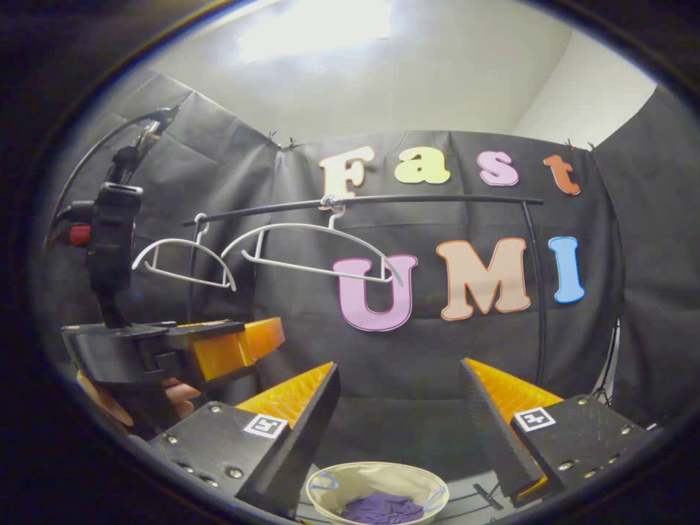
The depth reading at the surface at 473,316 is 680 millimeters.
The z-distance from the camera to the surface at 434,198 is 476 millimeters.
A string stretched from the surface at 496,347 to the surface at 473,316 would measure 154 millimeters.
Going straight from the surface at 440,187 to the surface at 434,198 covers 460 millimeters.
